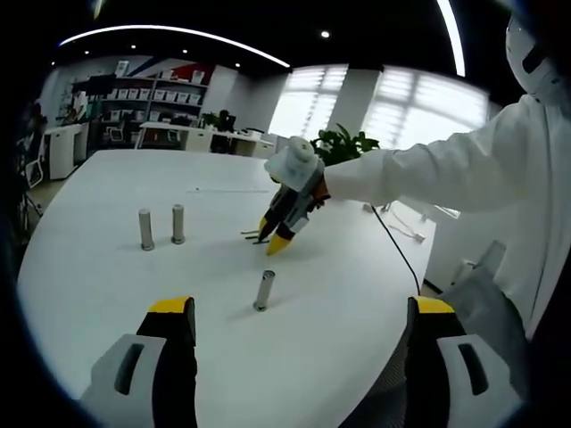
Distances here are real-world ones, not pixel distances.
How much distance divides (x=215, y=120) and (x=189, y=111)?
7.662 feet

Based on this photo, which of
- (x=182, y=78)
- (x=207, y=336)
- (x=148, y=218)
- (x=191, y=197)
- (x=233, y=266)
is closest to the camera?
(x=207, y=336)

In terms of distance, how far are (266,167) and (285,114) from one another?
14.410 ft

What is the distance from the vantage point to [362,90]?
244.2 centimetres

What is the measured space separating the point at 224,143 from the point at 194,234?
3.996 meters

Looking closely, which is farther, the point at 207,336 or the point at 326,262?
the point at 326,262

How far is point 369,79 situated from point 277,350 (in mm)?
3437

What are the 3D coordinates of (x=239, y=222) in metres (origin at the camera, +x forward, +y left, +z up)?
(0.409, 0.129, -0.014)

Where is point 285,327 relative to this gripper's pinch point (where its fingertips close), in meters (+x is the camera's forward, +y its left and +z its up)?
(0.094, 0.018, -0.084)

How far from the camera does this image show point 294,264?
34.0 centimetres

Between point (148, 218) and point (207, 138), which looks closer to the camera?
point (148, 218)

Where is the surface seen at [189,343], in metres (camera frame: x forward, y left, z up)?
(0.063, 0.051, -0.061)

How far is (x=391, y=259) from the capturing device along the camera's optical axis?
0.486 meters

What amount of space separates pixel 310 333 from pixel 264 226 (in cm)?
20.9

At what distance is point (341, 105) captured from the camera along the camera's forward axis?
9.115ft

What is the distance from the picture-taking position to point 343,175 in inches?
10.99

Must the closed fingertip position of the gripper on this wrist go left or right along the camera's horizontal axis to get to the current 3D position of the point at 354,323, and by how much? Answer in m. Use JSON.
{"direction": "right", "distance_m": 0.084}

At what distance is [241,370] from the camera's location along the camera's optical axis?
13.7cm

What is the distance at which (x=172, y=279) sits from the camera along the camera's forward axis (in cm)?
20.7

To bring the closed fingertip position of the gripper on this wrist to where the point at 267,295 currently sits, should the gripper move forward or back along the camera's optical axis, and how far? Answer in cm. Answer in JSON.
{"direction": "forward", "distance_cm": 9.9}

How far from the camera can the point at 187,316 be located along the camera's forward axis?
7.3 cm

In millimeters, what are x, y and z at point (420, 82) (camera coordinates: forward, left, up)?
(1755, -1808, 1958)

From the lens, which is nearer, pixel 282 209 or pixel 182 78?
pixel 282 209

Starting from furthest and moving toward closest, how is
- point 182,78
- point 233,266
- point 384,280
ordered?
point 182,78
point 384,280
point 233,266

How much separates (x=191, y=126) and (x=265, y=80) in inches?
114.43

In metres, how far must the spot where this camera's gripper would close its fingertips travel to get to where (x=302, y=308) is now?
0.153

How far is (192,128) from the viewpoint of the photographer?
2.442 meters
